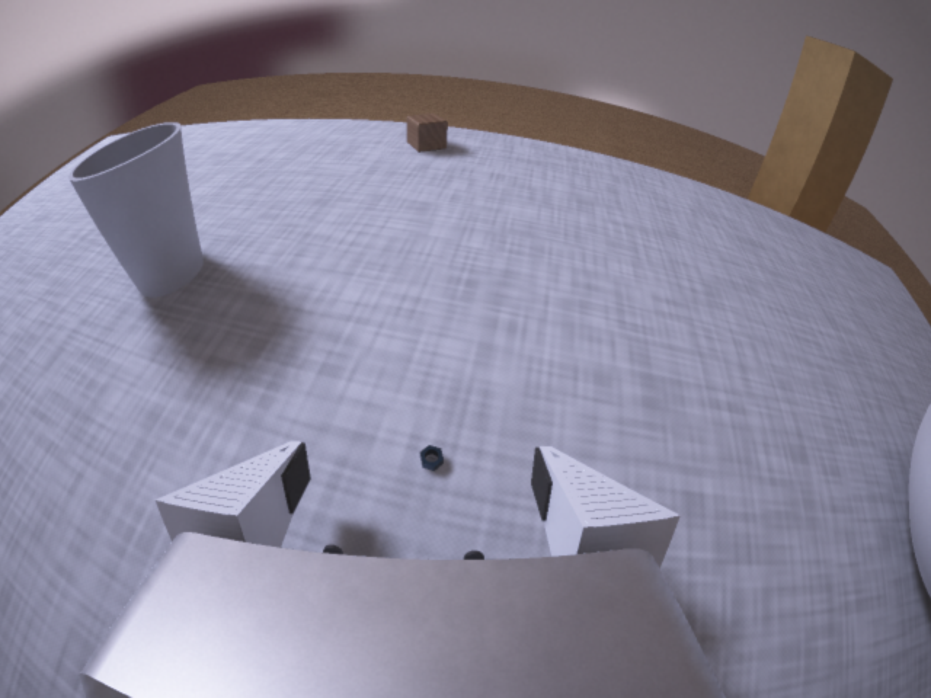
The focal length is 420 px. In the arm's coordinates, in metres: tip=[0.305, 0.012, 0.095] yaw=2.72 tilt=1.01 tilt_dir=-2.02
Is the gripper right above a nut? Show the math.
Nut: pixel (431, 451)
Spot straight below the gripper: (419, 491)
Offset right in the picture ≈ 0.005 m
Offset up in the picture ≈ 0.019 m
Picture right, in the arm's axes = (cos(yaw), sin(yaw)) = (cos(2.72), sin(2.72)) = (-0.912, 0.409)
Picture up, in the arm's axes = (-sin(yaw), cos(yaw)) = (-0.409, -0.912)
Move = offset right × picture right + offset up × picture up = 0.005 × (-0.912, 0.409) + 0.019 × (-0.409, -0.912) = (-0.012, -0.015) m
Target = tip + move = (0.305, 0.012) + (-0.012, -0.015) = (0.293, -0.003) m
Length of the move = √((-0.012)² + (-0.015)²) = 0.019 m
Lined up (within 0.02 m)? 0.019 < 0.02, so yes
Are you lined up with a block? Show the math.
Block: pixel (426, 133)
Spot straight below the gripper: (419, 491)
Offset right in the picture ≈ -0.012 m
Offset up in the picture ≈ 0.359 m
Picture right, in the arm's axes = (cos(yaw), sin(yaw)) = (cos(2.72), sin(2.72)) = (-0.912, 0.409)
Picture up, in the arm's axes = (-sin(yaw), cos(yaw)) = (-0.409, -0.912)
Move = offset right × picture right + offset up × picture up = -0.012 × (-0.912, 0.409) + 0.359 × (-0.409, -0.912) = (-0.136, -0.332) m
Target = tip + move = (0.305, 0.012) + (-0.136, -0.332) = (0.169, -0.320) m
Length of the move = √((-0.136)² + (-0.332)²) = 0.359 m
Lined up (within 0.02 m)? 0.359 ≥ 0.02, so no
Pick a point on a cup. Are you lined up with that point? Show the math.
Cup: pixel (144, 207)
Spot straight below the gripper: (419, 491)
Offset right in the picture ≈ -0.173 m
Offset up in the picture ≈ 0.123 m
Picture right, in the arm's axes = (cos(yaw), sin(yaw)) = (cos(2.72), sin(2.72)) = (-0.912, 0.409)
Picture up, in the arm's axes = (-sin(yaw), cos(yaw)) = (-0.409, -0.912)
Move = offset right × picture right + offset up × picture up = -0.173 × (-0.912, 0.409) + 0.123 × (-0.409, -0.912) = (0.107, -0.183) m
Target = tip + move = (0.305, 0.012) + (0.107, -0.183) = (0.412, -0.171) m
Length of the move = √(0.107² + (-0.183)²) = 0.212 m
Lined up (within 0.02 m)? 0.212 ≥ 0.02, so no
